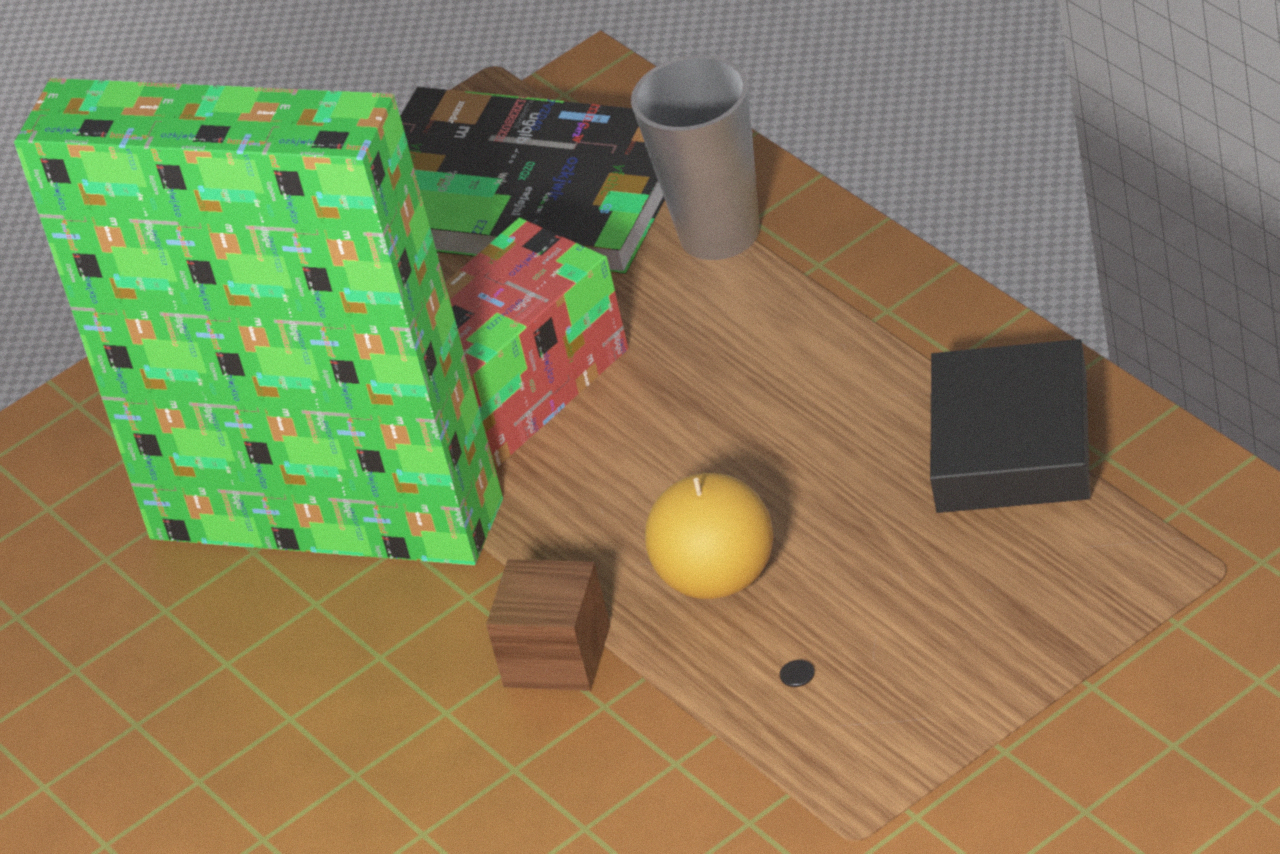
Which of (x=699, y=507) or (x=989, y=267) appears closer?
(x=699, y=507)

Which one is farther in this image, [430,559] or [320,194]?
[430,559]

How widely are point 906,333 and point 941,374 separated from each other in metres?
0.078

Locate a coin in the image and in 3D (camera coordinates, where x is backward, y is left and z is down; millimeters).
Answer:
(797, 673), at (-2421, -82, 128)

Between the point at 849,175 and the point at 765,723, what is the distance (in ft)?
5.737

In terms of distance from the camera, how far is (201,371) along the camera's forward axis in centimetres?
247.6

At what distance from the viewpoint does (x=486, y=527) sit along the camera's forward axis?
2.537 meters

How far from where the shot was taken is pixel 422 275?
2.421 metres

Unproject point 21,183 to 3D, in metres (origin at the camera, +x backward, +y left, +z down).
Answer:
(-4.304, 0.570, -0.224)

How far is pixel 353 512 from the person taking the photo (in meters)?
2.522

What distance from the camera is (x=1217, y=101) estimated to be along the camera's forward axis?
9.965ft

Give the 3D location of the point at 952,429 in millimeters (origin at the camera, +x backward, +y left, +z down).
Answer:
(-2498, -167, 1)

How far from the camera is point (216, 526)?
2562 mm

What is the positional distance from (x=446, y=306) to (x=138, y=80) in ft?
6.507

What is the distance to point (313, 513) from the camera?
253.1 centimetres

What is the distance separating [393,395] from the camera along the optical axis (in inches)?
96.36

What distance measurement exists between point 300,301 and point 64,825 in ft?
0.986

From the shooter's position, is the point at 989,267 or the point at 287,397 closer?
the point at 287,397
